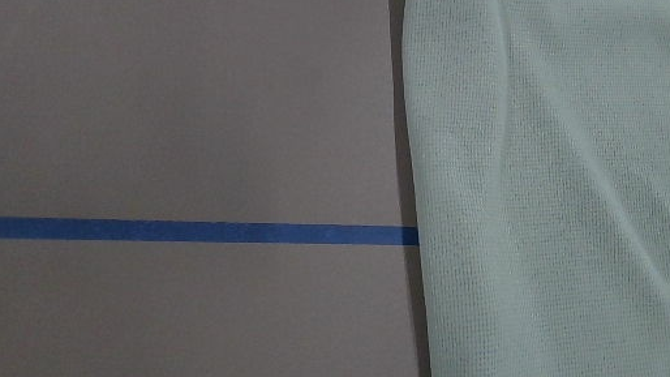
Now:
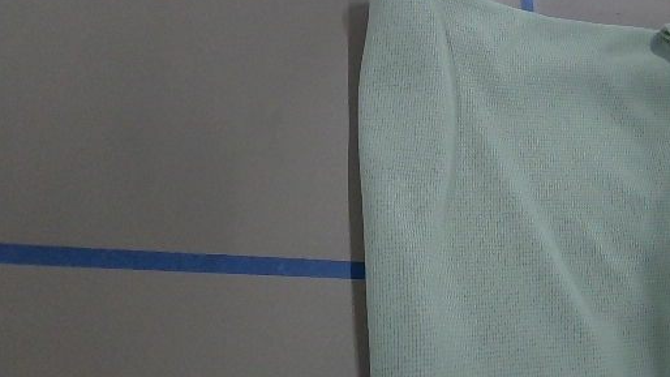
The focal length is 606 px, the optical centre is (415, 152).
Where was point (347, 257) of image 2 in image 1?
[398, 222]
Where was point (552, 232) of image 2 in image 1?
[615, 190]
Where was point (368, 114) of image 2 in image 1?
[414, 67]
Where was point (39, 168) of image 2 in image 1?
[68, 137]
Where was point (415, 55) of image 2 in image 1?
[462, 1]
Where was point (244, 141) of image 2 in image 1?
[283, 101]
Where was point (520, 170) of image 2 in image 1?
[579, 123]
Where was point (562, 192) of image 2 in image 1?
[625, 146]
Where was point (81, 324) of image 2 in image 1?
[123, 300]
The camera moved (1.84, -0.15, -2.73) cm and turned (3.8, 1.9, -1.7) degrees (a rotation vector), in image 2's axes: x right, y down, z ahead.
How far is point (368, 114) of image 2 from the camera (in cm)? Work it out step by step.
Same point in image 1: (414, 67)
Lens distortion: small
With the camera's turn undone = (414, 67) rotated by (-3.8, -1.9, 1.7) degrees = (396, 107)
Parallax in x = 396 - 368 = 28 px
Pixels from centre = 396 - 415 = -19 px
Depth = (focal length × move right - pixels from centre × move ahead) / parallax = (606 × 1.84 - (-19) × (-2.73)) / 28 = (1115.04 - 51.87) / 28 = 1063.17 / 28 = 38.0 cm
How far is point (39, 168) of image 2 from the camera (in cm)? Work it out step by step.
Same point in image 1: (68, 137)
Lens distortion: small
With the camera's turn undone = (68, 137) rotated by (-3.8, -1.9, 1.7) degrees = (41, 167)
Parallax in x = 41 - 39 = 2 px, too small to triangulate
Depth by eye ≈ 31.7 cm
